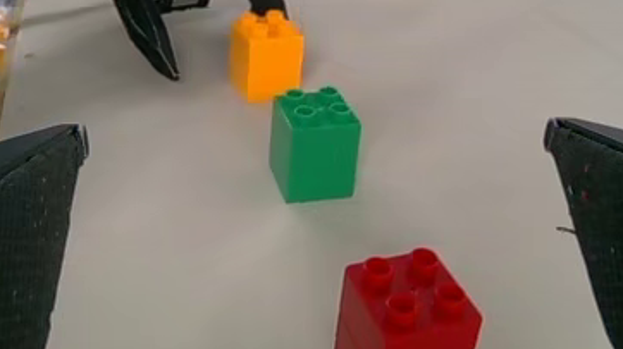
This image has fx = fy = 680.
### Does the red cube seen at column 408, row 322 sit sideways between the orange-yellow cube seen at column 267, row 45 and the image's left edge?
no

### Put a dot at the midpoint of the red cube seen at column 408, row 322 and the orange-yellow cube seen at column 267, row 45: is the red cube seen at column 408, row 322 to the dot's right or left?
right

